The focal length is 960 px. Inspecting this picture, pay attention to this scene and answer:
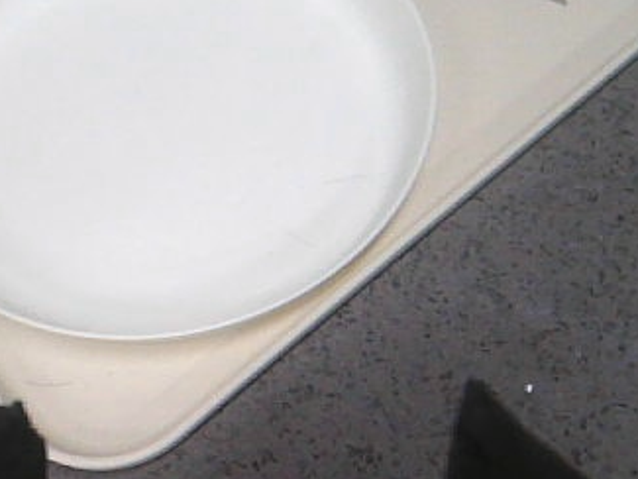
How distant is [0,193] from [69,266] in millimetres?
40

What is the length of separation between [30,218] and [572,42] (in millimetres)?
197

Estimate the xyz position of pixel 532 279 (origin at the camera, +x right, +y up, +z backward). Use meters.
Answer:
(0.065, -0.012, -0.303)

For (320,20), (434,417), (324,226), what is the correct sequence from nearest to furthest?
(434,417), (324,226), (320,20)

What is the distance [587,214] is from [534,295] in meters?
0.034

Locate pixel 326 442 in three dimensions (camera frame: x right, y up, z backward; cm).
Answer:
(0.2, -5.8, -27.7)

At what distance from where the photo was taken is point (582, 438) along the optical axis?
278 millimetres

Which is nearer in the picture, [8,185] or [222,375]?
[222,375]

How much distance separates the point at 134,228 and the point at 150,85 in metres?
0.059

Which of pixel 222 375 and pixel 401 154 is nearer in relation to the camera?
pixel 222 375

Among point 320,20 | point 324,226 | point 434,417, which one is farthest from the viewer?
point 320,20

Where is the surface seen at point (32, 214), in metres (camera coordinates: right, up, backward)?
(-0.095, 0.008, -0.313)

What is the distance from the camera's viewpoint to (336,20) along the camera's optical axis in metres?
0.347

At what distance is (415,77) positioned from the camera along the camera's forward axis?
32.4 centimetres

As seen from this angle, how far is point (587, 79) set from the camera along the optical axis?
1.104ft

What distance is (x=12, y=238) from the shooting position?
0.309 meters

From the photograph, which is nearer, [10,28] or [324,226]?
[324,226]

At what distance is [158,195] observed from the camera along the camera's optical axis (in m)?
0.315

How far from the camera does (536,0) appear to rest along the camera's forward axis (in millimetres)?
359

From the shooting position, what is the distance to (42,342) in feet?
0.955

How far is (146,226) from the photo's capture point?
309 millimetres

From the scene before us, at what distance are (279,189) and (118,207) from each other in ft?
0.175

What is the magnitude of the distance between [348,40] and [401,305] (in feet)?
0.333
